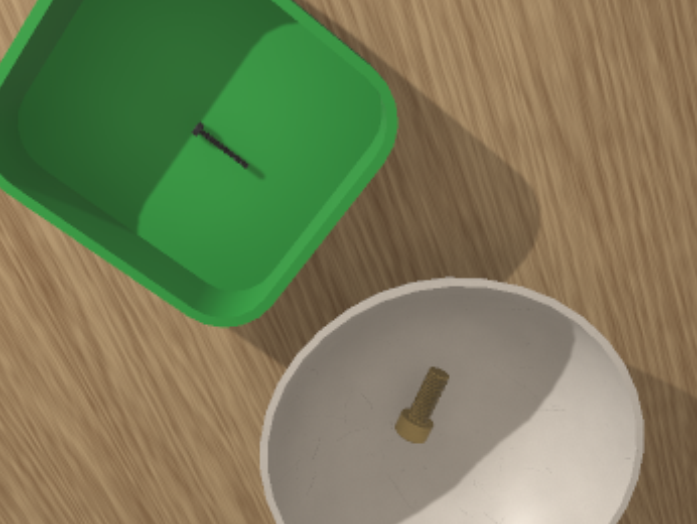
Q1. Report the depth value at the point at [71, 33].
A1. 30.0 centimetres

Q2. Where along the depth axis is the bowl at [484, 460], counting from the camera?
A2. 35.4 centimetres

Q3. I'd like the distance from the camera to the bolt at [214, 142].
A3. 30.9 centimetres

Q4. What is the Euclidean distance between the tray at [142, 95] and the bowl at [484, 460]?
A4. 21.6 centimetres

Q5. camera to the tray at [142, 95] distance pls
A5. 30.7 centimetres

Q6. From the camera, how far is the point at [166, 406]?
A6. 34.9 centimetres

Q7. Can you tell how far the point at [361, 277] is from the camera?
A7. 33.2 centimetres

